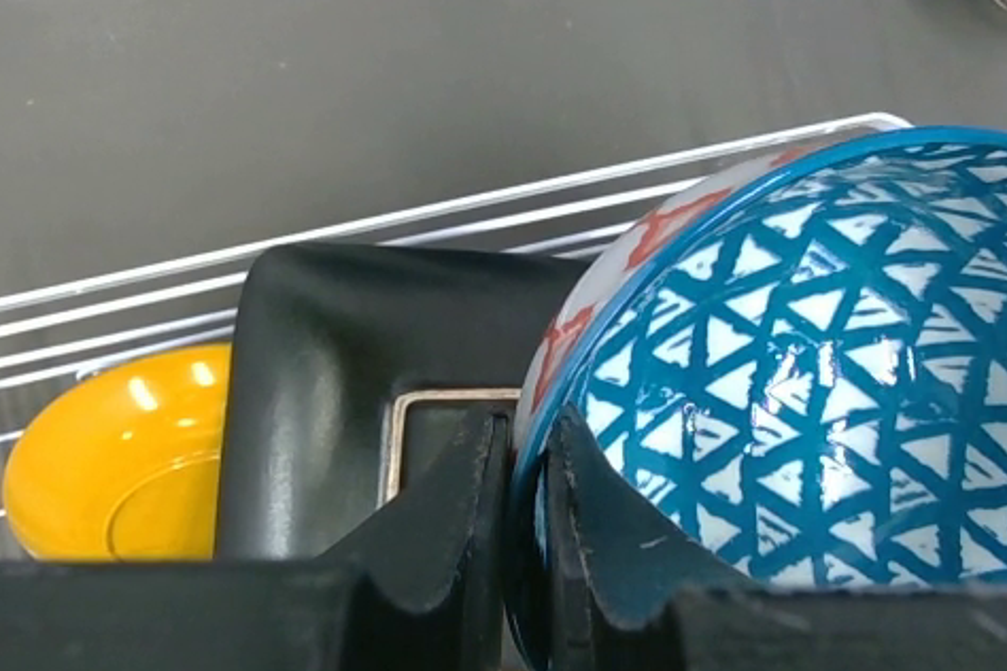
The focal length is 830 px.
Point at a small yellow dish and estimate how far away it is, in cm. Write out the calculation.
Pixel: (111, 476)
Edges: (13, 452), (217, 452)
Size in pixels = 217 - 13 = 204 px
True size: about 6.6 cm
Distance = focal length * true size / size in pixels = 830 * 6.6 / 204 = 26.9 cm
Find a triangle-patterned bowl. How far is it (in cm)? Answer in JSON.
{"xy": [889, 370], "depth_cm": 17.6}
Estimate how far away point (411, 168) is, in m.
0.382
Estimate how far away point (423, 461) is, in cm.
26.0
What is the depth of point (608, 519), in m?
0.091
